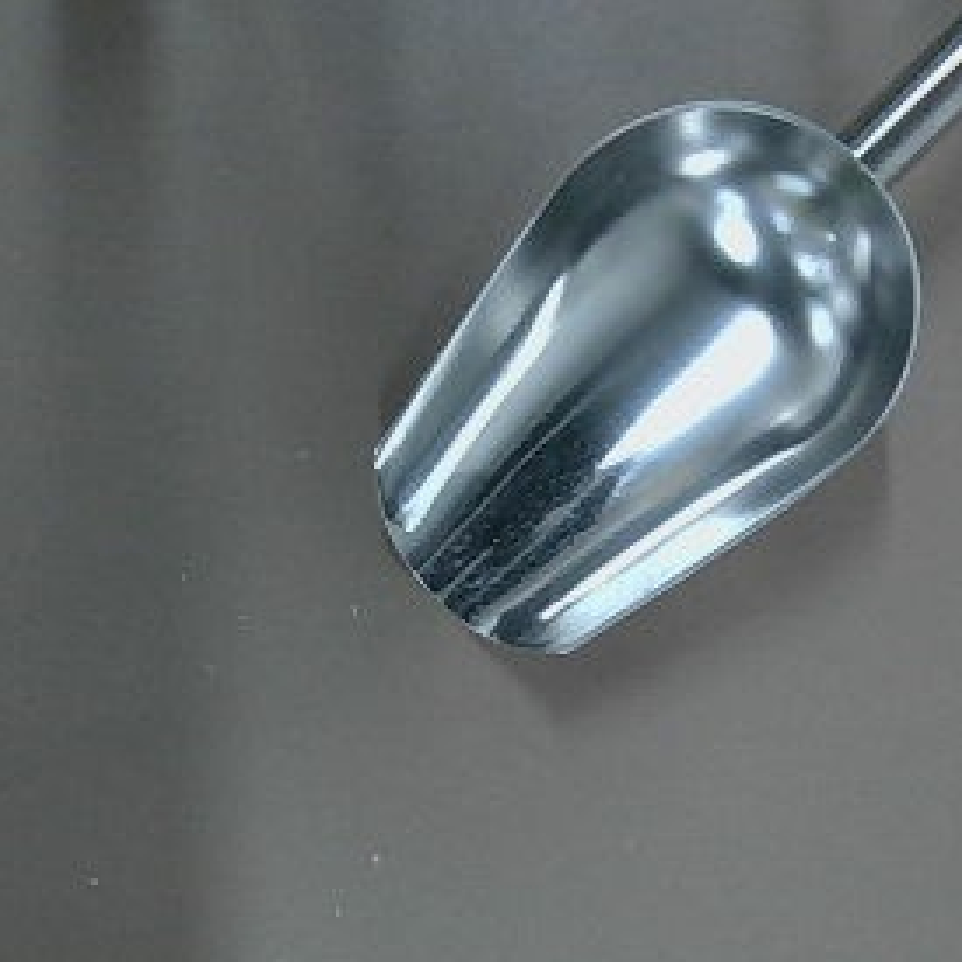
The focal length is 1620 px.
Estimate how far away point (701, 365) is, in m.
0.395
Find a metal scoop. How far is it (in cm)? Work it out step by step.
Pixel: (683, 348)
Edge pixels: (657, 112), (907, 361)
Apparent span = √((907 − 657)² + (361 − 112)²) = 353 px
Real span ≈ 8.5 cm
Depth = focal length × real span / apparent span = 1620 × 8.5 / 353 = 39.0 cm
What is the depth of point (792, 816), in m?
0.417
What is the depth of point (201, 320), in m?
0.415
